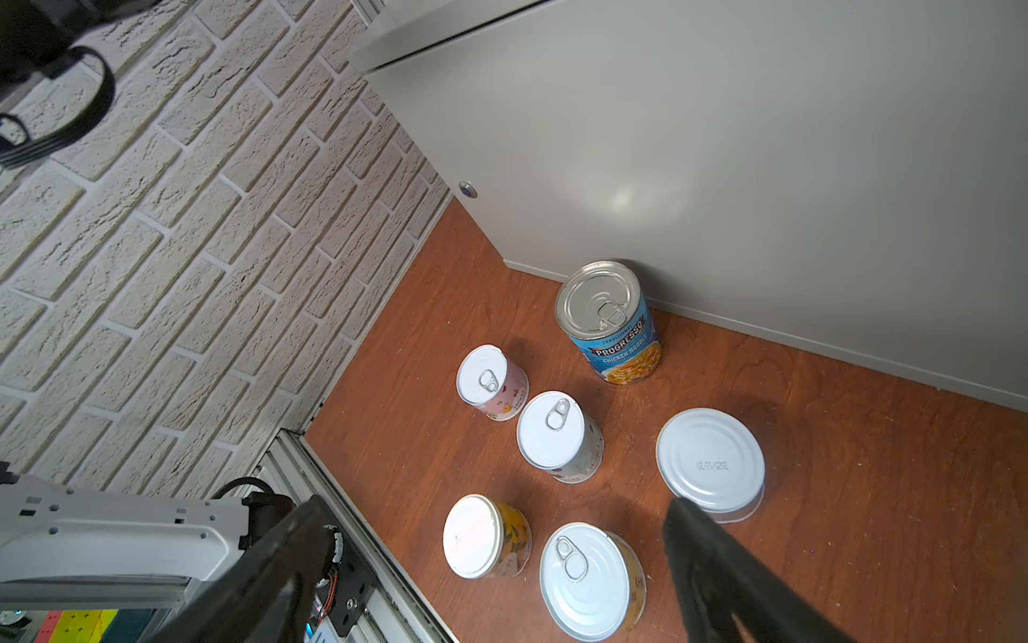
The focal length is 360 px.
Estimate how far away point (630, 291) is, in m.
0.343
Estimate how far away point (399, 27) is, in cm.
29.3
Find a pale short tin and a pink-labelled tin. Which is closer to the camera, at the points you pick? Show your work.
Pale short tin: pixel (558, 434), depth: about 36.6 cm
Pink-labelled tin: pixel (490, 378), depth: about 44.5 cm
Compare the depths: 36.6 < 44.5
Answer: pale short tin
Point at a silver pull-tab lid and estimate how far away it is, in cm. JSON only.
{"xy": [576, 566], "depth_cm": 30.4}
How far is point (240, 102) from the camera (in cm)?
58.9
